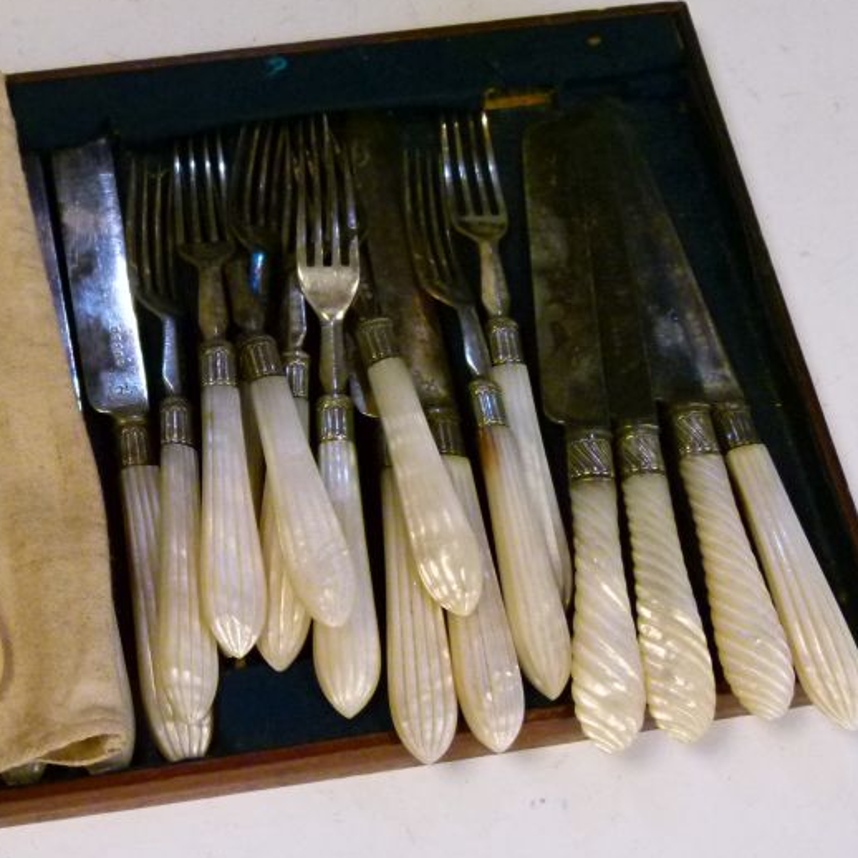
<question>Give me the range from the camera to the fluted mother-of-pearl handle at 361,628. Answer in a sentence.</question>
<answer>Seen from the camera, the fluted mother-of-pearl handle at 361,628 lies at a depth of 68.3 cm.</answer>
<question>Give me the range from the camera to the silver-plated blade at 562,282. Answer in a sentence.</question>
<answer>Seen from the camera, the silver-plated blade at 562,282 lies at a depth of 74.4 cm.</answer>
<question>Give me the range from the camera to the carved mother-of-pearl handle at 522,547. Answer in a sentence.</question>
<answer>Seen from the camera, the carved mother-of-pearl handle at 522,547 lies at a depth of 69.3 cm.</answer>
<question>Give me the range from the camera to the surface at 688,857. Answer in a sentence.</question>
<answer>Seen from the camera, the surface at 688,857 lies at a depth of 68.9 cm.</answer>
